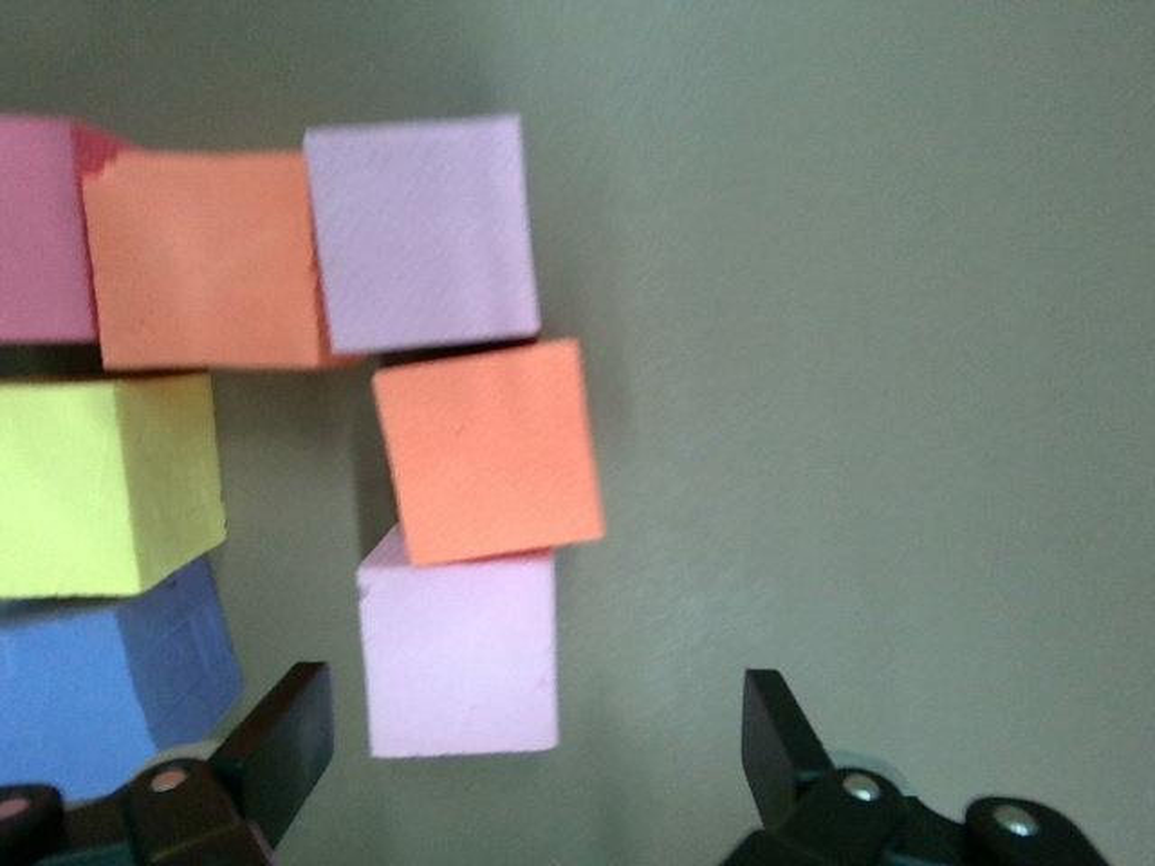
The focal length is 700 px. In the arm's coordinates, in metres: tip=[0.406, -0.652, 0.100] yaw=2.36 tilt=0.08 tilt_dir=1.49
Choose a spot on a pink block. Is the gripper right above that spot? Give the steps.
Pink block: at (455, 635)
Going straight down, the gripper lands at: (540, 631)
Error right in the picture ≈ -0.025 m
Error up in the picture ≈ -0.001 m
Picture right, in the arm's axes = (cos(yaw), sin(yaw)) = (cos(2.36), sin(2.36)) = (-0.710, 0.704)
Picture up, in the arm's axes = (-sin(yaw), cos(yaw)) = (-0.704, -0.710)
Move = error right × picture right + error up × picture up = -0.025 × (-0.710, 0.704) + (-0.001) × (-0.704, -0.710) = (0.018, -0.017) m
Goal = tip + move = (0.406, -0.652) + (0.018, -0.017) = (0.424, -0.669) m
Distance to move = √(0.018² + (-0.017)²) = 0.025 m
Lined up (within 0.02 m)? 0.025 ≥ 0.02, so no
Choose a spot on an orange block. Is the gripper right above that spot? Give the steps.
Orange block: at (488, 432)
Going straight down, the gripper lands at: (540, 631)
Error right in the picture ≈ -0.013 m
Error up in the picture ≈ 0.059 m
Picture right, in the arm's axes = (cos(yaw), sin(yaw)) = (cos(2.36), sin(2.36)) = (-0.710, 0.704)
Picture up, in the arm's axes = (-sin(yaw), cos(yaw)) = (-0.704, -0.710)
Move = error right × picture right + error up × picture up = -0.013 × (-0.710, 0.704) + 0.059 × (-0.704, -0.710) = (-0.032, -0.051) m
Goal = tip + move = (0.406, -0.652) + (-0.032, -0.051) = (0.374, -0.703) m
Distance to move = √((-0.032)² + (-0.051)²) = 0.060 m
Lined up (within 0.02 m)? 0.060 ≥ 0.02, so no
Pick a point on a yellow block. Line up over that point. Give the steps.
Yellow block: at (110, 469)
Going straight down, the gripper lands at: (540, 631)
Error right in the picture ≈ -0.121 m
Error up in the picture ≈ 0.051 m
Picture right, in the arm's axes = (cos(yaw), sin(yaw)) = (cos(2.36), sin(2.36)) = (-0.710, 0.704)
Picture up, in the arm's axes = (-sin(yaw), cos(yaw)) = (-0.704, -0.710)
Move = error right × picture right + error up × picture up = -0.121 × (-0.710, 0.704) + 0.051 × (-0.704, -0.710) = (0.050, -0.121) m
Goal = tip + move = (0.406, -0.652) + (0.050, -0.121) = (0.456, -0.773) m
Distance to move = √(0.050² + (-0.121)²) = 0.131 m
Lined up before moving (within 0.02 m)? 0.131 ≥ 0.02, so no
